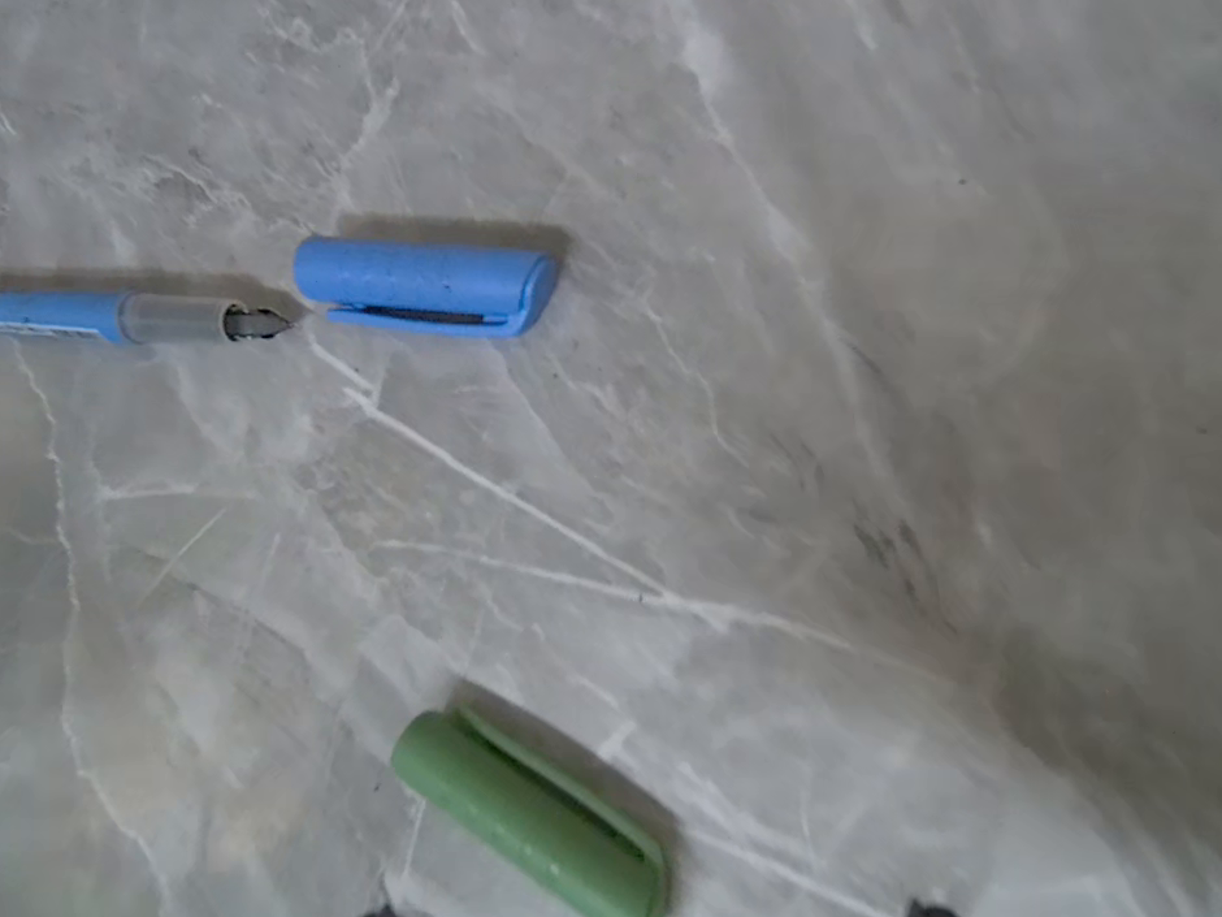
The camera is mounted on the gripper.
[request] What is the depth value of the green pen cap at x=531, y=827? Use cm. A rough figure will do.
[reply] about 16 centimetres
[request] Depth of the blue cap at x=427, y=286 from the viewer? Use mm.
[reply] about 179 millimetres
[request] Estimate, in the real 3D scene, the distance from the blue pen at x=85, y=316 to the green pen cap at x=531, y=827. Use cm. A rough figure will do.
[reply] about 15 centimetres
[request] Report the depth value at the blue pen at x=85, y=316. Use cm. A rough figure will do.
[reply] about 21 centimetres
